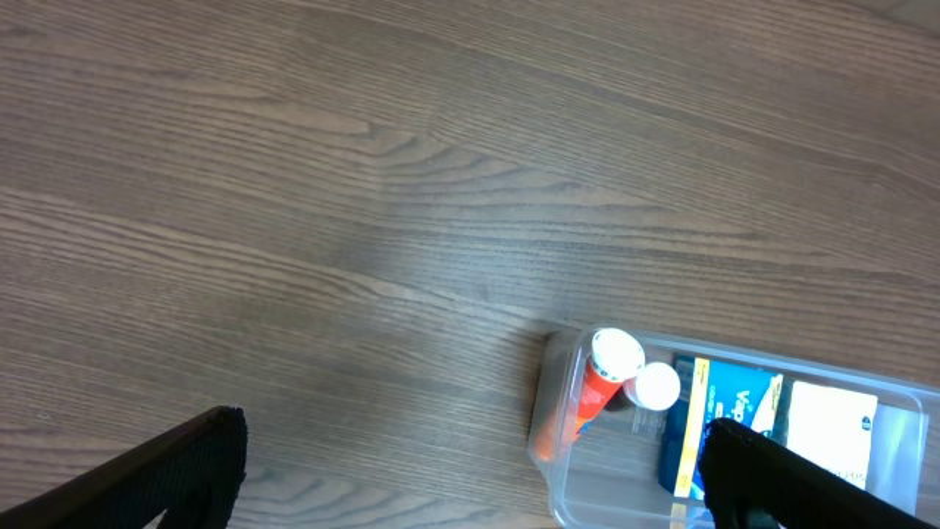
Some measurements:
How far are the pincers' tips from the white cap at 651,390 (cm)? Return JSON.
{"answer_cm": 23.2}
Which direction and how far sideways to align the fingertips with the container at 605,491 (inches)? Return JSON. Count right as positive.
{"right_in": 4.5}
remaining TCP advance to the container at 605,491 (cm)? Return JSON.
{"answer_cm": 20.7}
